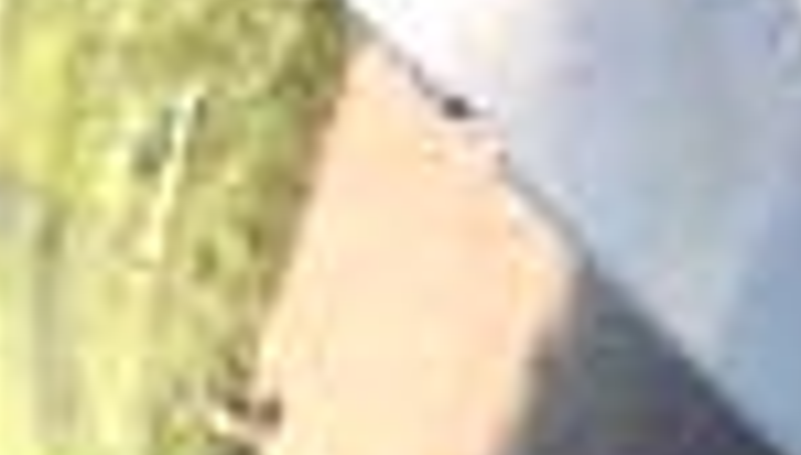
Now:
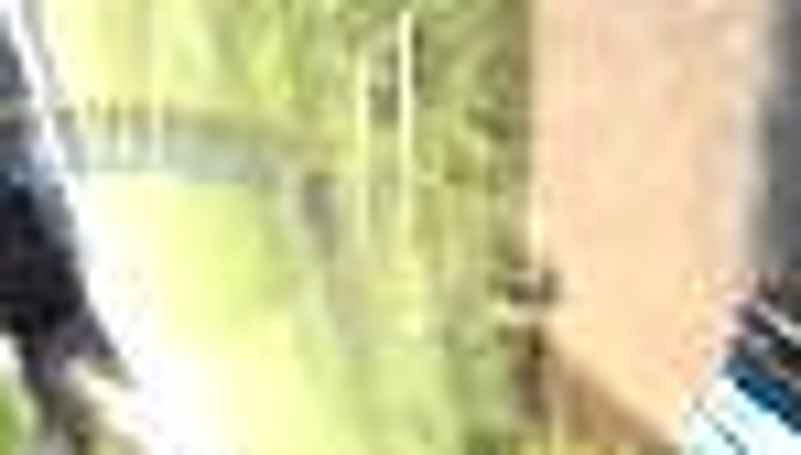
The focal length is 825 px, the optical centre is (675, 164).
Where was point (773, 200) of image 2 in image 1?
[530, 426]
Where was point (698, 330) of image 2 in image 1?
out of view
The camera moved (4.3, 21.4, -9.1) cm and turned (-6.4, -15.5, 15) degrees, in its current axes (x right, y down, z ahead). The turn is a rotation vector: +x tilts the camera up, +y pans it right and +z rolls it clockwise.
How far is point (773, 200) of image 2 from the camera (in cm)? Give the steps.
Same point in image 1: (530, 426)
Lens distortion: too large to triangulate
Depth: about 141.4 cm
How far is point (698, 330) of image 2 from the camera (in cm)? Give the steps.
Same point in image 1: out of view, so can't triangulate
Depth: about 172.2 cm
